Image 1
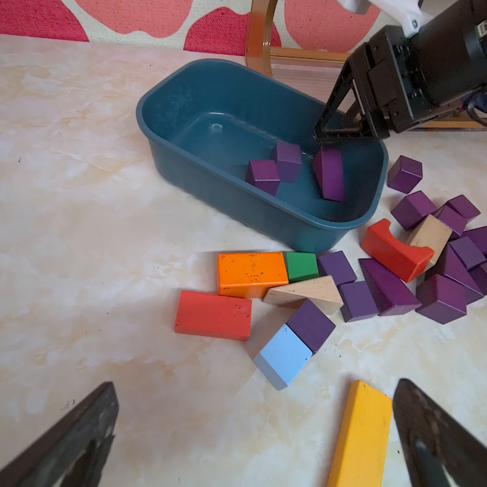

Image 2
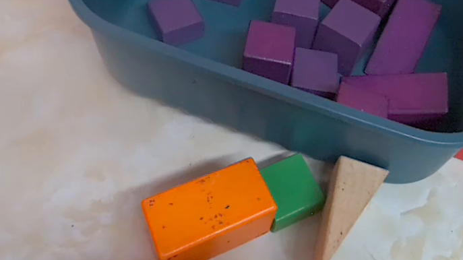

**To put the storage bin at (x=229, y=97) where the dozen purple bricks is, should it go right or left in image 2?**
Right.

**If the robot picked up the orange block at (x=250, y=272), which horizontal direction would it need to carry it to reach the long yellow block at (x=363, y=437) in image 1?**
Right.

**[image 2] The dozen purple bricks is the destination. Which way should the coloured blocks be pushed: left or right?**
Right.

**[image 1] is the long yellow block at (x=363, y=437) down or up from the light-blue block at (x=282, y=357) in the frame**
Down.

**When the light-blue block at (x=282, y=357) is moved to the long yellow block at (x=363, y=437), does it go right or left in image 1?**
Right.

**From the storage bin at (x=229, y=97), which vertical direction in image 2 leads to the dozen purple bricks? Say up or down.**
Up.

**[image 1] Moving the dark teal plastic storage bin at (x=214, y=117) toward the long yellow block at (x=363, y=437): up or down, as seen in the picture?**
Down.

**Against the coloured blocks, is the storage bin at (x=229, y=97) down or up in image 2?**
Up.

